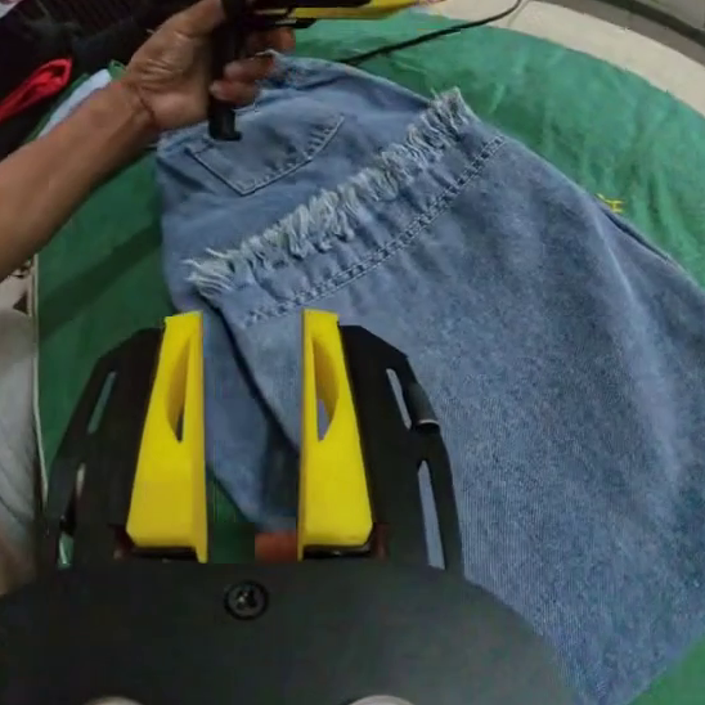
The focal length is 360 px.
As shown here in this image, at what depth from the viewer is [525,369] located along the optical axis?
235mm

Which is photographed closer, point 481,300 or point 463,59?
point 481,300

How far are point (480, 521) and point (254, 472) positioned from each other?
0.146 meters

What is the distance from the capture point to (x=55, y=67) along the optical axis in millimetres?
329

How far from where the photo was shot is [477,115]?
0.357 meters

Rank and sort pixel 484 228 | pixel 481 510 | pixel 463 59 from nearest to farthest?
pixel 481 510
pixel 484 228
pixel 463 59

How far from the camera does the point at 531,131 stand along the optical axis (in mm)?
325

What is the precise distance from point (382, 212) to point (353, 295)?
8.5cm

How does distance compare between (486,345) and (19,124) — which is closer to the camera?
(486,345)

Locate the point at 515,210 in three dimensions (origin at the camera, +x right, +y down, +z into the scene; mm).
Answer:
(142, -113, 280)

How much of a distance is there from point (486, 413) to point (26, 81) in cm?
78.3

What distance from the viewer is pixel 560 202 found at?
26.8 cm

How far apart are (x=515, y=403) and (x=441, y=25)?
603 mm

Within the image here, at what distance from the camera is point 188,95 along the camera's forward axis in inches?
8.64

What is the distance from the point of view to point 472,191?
295 millimetres

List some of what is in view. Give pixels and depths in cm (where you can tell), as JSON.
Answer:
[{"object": "blue jeans", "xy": [486, 342], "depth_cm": 24.9}, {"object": "back pocket", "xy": [268, 149]}]

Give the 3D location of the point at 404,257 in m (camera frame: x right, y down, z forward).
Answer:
(0.044, -0.075, 0.289)

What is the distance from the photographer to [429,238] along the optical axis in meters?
0.292
